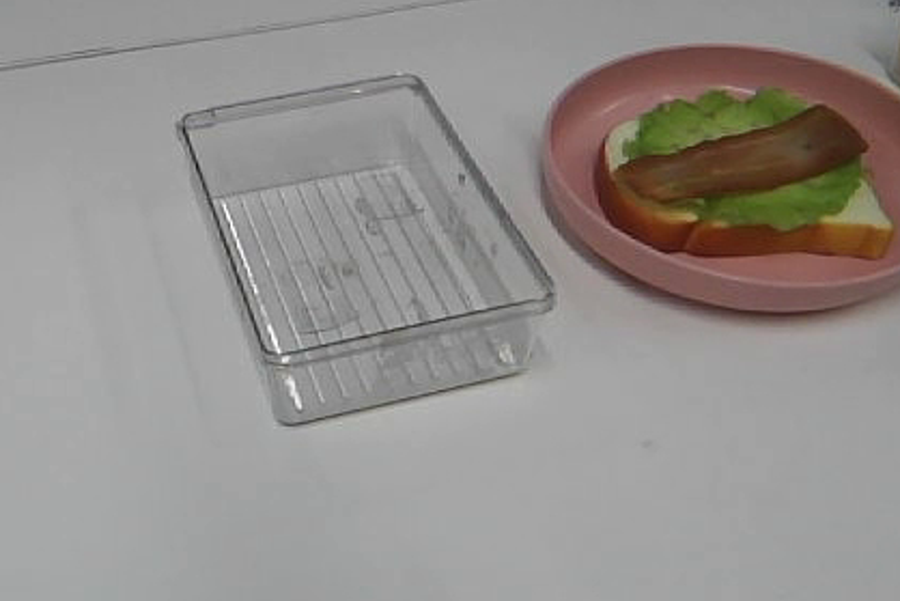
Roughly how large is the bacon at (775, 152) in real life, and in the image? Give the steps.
Real size ≈ 11.9 cm
Endpoints: (637, 193), (854, 129)
Size in the image = √((854 - 637)² + (193 - 129)²) = 226 px
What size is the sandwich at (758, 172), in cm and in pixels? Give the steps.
Real size ≈ 13.3 cm
Endpoints: (597, 170), (866, 174)
Size in the image = √((866 - 597)² + (174 - 170)²) = 269 px
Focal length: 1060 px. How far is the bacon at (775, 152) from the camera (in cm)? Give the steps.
Depth = focal length · real size / size in the image = 1060 · 11.9 / 226 = 55.8 cm
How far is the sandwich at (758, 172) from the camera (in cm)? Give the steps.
Depth = focal length · real size / size in the image = 1060 · 13.3 / 269 = 52.4 cm
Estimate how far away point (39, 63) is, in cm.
67.7
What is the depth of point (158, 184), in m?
0.594
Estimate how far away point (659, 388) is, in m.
0.488
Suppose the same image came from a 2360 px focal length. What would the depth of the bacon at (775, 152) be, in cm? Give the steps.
Depth = focal length · real size / size in the image = 2360 · 11.9 / 226 = 124.3 cm
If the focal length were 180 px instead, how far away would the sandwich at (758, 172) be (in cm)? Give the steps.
Depth = focal length · real size / size in the image = 180 · 13.3 / 269 = 8.9 cm
